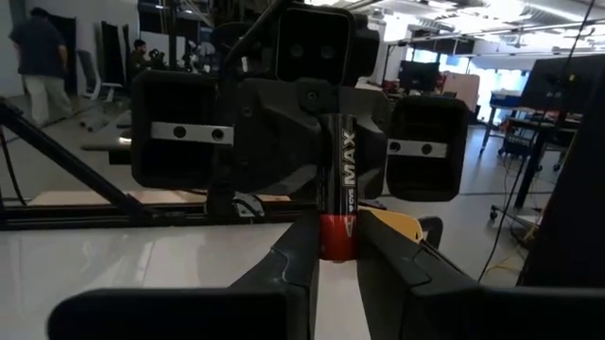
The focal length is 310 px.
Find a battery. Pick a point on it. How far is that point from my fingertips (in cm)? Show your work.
Where the fingertips would meet: at (334, 223), depth: about 10.9 cm
Battery: at (337, 175), depth: about 10.4 cm
Forward = object depth - fingertip depth = 10.4 - 10.9 = -0.5 cm
Right of the fingertips: about 0.0 cm
Down from the fingertips: about -1.7 cm
Distance = sqrt(forward^2 + right^2 + down^2) = sqrt((-0.5)^2 + 0.0^2 + (-1.7)^2) = 1.8 cm
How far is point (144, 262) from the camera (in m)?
0.467
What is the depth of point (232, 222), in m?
0.610
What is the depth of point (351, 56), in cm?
19.5
